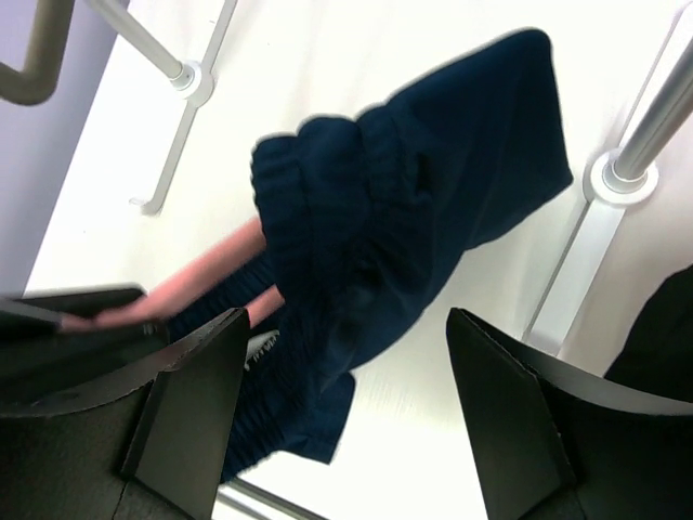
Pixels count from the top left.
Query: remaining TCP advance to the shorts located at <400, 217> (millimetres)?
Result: 19
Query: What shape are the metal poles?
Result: The poles are long, straight cylinders.
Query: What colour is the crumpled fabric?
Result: Dark navy blue
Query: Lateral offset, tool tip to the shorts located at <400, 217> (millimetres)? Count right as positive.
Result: 18
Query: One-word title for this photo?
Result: Laundry
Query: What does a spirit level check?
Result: It checks whether a surface is perfectly horizontal or vertical.
